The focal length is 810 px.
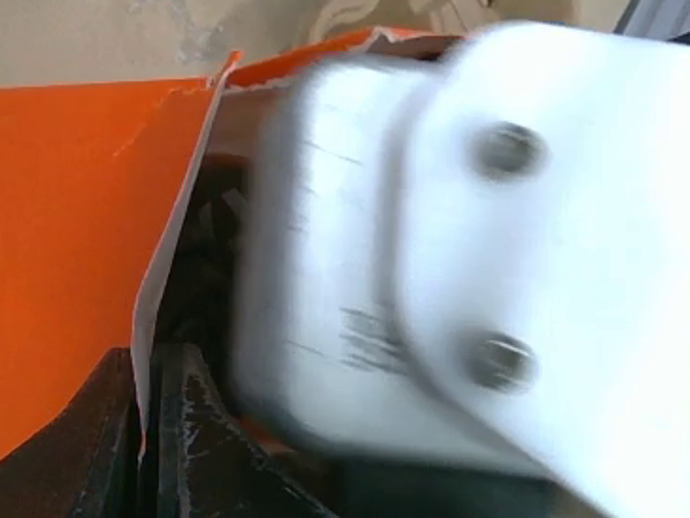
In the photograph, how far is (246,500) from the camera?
81 mm

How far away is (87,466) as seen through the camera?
0.09m

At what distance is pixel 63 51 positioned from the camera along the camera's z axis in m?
0.38

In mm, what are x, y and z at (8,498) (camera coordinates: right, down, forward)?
(-33, 24, 76)

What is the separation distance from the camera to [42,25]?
0.38 metres

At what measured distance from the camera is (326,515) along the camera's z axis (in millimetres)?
78

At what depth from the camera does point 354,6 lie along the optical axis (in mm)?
423

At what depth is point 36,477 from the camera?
0.08 m

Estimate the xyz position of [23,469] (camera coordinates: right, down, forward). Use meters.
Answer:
(-0.035, 0.023, 0.085)

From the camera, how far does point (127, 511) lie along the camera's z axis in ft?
0.29

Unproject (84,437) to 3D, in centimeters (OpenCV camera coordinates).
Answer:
(-3.2, 2.2, 9.6)

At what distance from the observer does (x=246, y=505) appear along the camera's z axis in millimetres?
80
